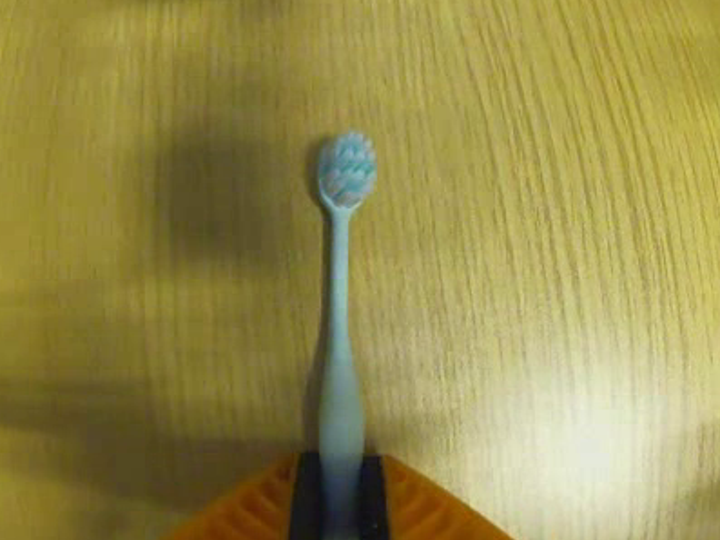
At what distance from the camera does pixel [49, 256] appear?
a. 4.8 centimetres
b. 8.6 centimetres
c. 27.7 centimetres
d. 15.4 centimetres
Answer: d
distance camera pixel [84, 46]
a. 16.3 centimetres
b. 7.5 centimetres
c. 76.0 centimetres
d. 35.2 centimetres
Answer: a
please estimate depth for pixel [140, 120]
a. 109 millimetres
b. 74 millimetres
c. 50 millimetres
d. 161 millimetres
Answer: d
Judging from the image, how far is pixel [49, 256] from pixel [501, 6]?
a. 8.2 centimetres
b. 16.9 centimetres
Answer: b
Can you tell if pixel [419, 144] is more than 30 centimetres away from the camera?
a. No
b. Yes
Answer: a
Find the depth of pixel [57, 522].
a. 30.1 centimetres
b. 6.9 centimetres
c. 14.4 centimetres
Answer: c
